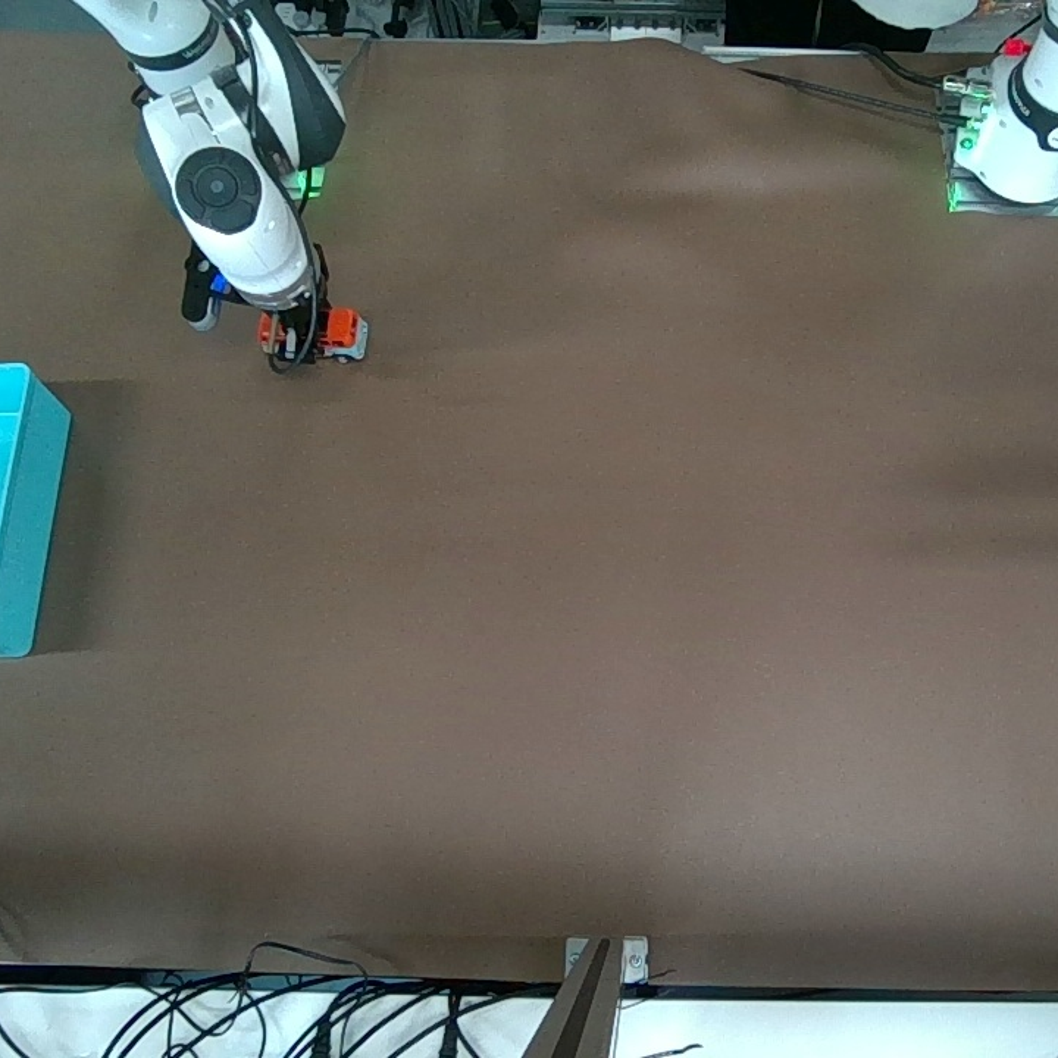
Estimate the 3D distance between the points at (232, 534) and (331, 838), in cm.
36.3
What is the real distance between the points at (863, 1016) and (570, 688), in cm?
43.8
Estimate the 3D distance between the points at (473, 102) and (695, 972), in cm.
110.4
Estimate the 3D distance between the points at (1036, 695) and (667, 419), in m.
0.515
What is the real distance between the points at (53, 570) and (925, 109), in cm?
123.0
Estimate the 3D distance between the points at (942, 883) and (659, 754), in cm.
31.7
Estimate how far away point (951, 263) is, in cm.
121.1
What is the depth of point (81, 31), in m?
1.336
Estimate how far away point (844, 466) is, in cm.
112.8
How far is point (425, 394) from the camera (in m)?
1.160
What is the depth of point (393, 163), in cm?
126.5
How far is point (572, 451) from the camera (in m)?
1.136
